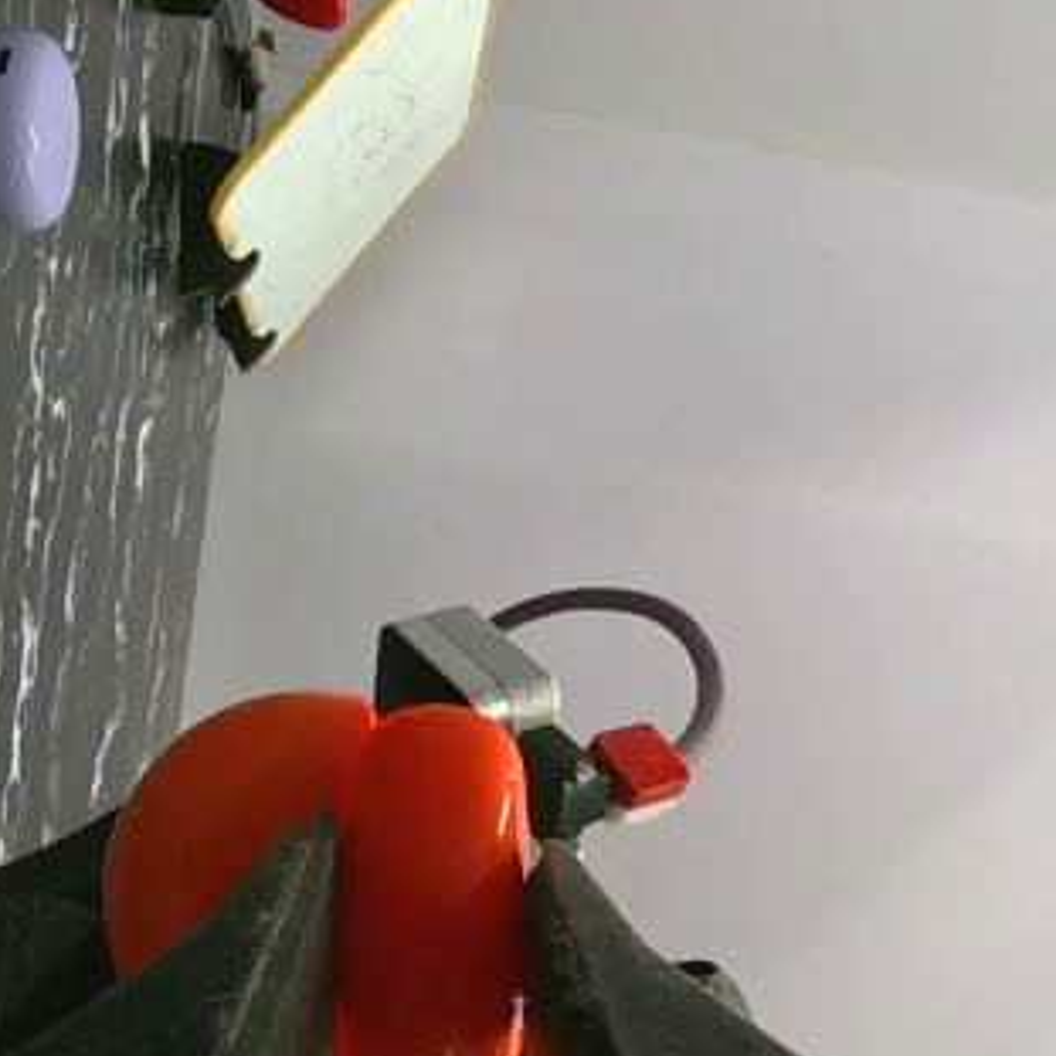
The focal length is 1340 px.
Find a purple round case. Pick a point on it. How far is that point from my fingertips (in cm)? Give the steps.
Where the fingertips would meet: at (428, 854), depth: about 14.9 cm
Purple round case: at (18, 100), depth: about 32.5 cm
Forward = object depth - fingertip depth = 32.5 - 14.9 = 17.6 cm
Right of the fingertips: about -10.3 cm
Down from the fingertips: about -16.3 cm
Total distance = sqrt(forward^2 + right^2 + down^2) = sqrt(17.6^2 + (-10.3)^2 + (-16.3)^2) = 26.1 cm
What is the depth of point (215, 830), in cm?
15.1
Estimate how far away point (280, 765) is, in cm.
15.3
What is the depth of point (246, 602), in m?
0.896
